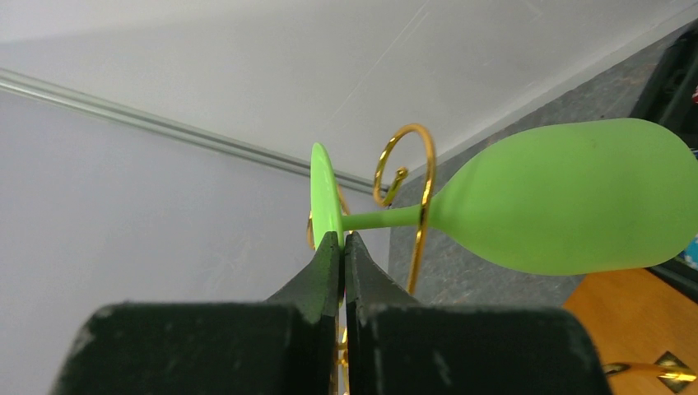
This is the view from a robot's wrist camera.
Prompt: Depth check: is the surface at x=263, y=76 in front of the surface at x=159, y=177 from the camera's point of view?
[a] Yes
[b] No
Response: a

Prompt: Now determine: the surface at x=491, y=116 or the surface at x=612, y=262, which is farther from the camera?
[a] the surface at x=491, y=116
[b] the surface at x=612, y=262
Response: a

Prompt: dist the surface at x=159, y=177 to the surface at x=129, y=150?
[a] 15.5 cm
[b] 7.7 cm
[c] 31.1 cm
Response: b

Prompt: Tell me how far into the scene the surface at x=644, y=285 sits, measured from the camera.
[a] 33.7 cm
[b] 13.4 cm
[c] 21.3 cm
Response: a

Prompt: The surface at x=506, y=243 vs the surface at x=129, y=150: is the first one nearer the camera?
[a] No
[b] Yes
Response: b

